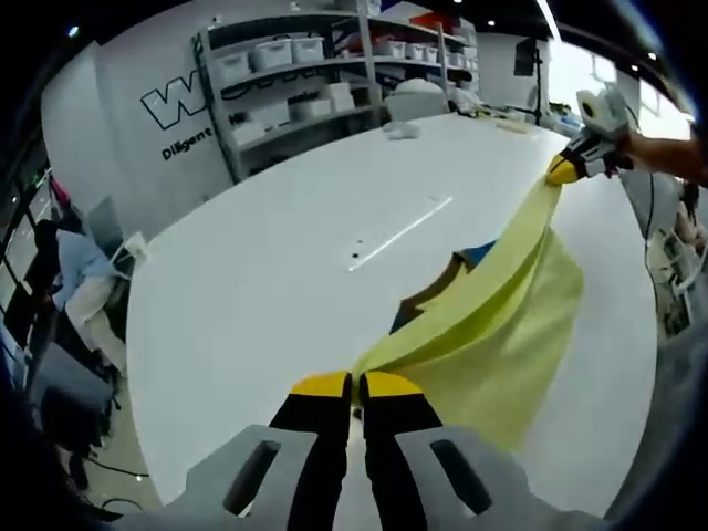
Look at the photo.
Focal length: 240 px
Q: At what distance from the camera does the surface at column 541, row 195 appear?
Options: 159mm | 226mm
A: 226mm
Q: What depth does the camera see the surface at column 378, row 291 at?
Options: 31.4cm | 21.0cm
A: 31.4cm
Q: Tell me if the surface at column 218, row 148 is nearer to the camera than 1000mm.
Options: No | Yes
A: No
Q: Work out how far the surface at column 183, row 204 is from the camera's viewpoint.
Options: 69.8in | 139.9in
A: 69.8in
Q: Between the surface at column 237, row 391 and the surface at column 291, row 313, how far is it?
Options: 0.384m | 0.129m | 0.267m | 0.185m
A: 0.129m
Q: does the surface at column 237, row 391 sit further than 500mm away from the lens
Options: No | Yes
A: No
